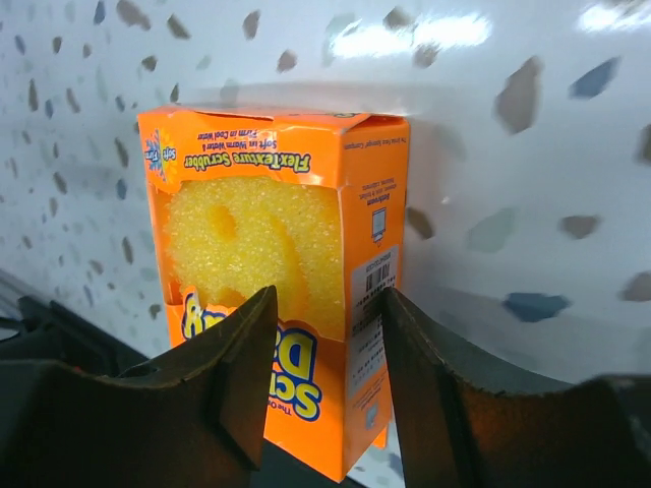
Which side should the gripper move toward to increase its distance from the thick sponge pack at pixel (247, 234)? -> right
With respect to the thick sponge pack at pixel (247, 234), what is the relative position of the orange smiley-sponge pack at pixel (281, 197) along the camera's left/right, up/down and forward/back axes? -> right by 1.4 cm, up by 1.1 cm and back by 1.5 cm
